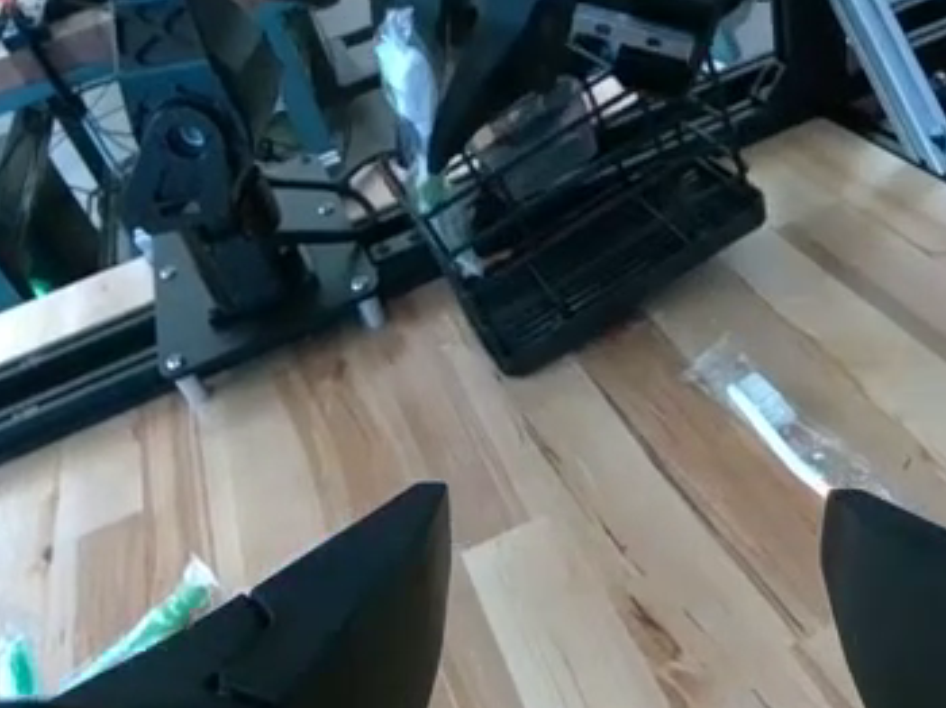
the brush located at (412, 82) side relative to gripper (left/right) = left
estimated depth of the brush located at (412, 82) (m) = 0.300
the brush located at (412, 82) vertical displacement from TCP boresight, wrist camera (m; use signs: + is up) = 0.052
